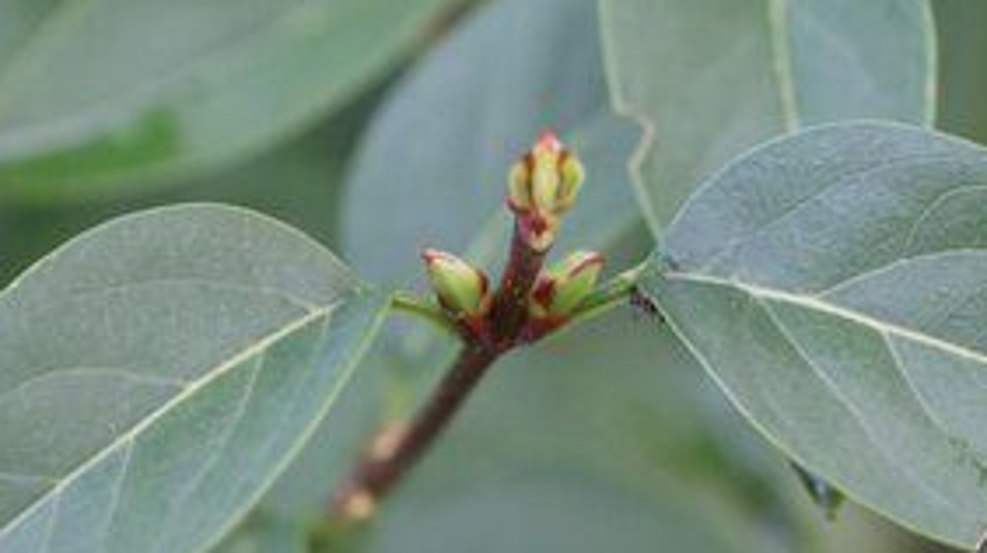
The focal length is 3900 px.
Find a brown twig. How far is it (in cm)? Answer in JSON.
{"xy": [446, 390], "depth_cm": 27.3}
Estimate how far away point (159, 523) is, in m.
0.253
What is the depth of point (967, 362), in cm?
25.3
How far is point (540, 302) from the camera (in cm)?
26.4
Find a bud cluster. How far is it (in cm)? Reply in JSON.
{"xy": [523, 274], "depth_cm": 26.0}
